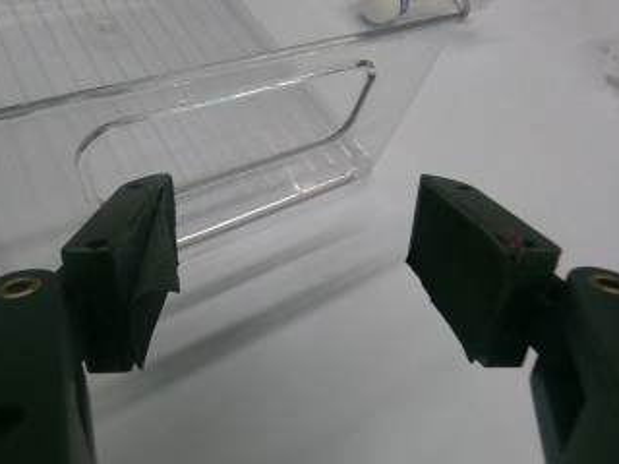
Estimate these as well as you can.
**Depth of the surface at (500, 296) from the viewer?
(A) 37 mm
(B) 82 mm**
B

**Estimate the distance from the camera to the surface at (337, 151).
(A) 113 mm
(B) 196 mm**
B

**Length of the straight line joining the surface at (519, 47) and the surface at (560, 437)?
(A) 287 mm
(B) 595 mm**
A

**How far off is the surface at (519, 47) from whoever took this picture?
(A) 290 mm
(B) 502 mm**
A

